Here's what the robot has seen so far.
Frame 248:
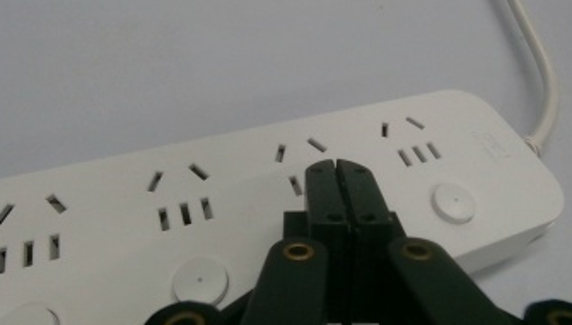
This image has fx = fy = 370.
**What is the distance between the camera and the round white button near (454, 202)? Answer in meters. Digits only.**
0.121

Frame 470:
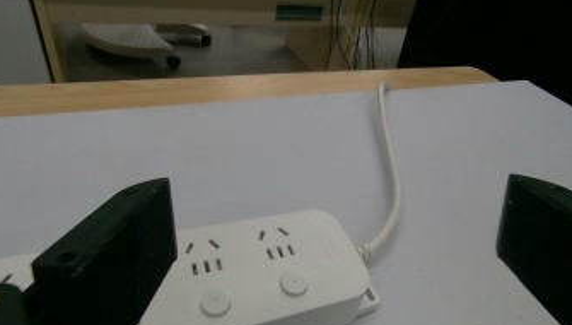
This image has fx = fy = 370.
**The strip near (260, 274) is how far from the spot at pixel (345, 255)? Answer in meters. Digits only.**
0.053

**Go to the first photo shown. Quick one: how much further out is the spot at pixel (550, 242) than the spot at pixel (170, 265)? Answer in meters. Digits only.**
0.050

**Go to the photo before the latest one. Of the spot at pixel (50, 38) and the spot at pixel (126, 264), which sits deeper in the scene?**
spot at pixel (50, 38)

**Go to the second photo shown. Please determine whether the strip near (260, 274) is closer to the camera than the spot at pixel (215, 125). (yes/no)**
Yes.

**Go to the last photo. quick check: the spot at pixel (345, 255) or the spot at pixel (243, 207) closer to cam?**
spot at pixel (345, 255)

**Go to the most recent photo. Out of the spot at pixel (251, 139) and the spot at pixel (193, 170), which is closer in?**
spot at pixel (193, 170)

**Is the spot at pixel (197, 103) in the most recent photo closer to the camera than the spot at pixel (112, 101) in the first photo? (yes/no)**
No.

